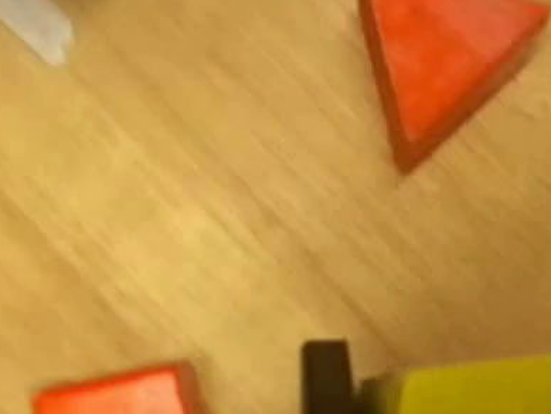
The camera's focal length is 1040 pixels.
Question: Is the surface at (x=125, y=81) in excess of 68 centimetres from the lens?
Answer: no

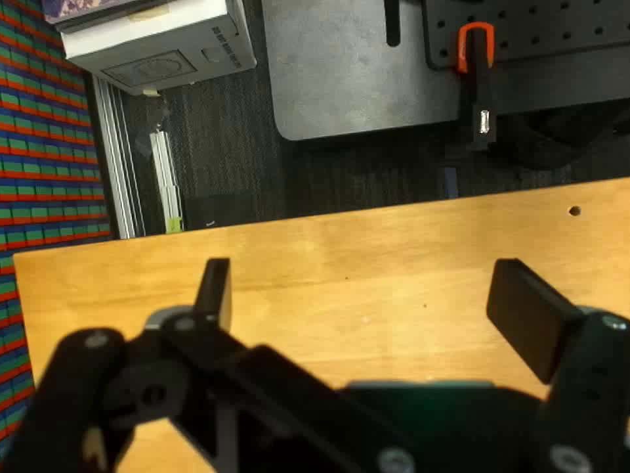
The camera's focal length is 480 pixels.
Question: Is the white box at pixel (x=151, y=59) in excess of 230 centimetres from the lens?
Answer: no

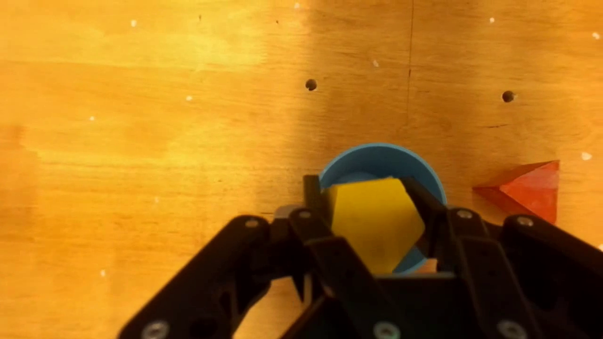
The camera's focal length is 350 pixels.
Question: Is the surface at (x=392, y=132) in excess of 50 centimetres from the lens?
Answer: no

